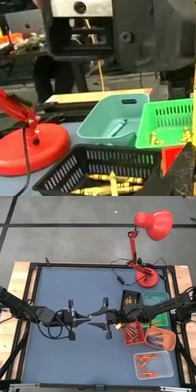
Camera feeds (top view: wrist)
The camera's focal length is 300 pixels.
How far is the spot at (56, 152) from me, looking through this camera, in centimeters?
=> 57 centimeters.
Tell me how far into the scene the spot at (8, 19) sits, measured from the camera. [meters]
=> 2.41 meters.
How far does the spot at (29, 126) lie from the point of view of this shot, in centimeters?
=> 57 centimeters.
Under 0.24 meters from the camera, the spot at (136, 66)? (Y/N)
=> Y.
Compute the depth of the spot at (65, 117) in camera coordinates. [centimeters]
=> 72 centimeters.
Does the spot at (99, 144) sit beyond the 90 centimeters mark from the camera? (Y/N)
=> N.
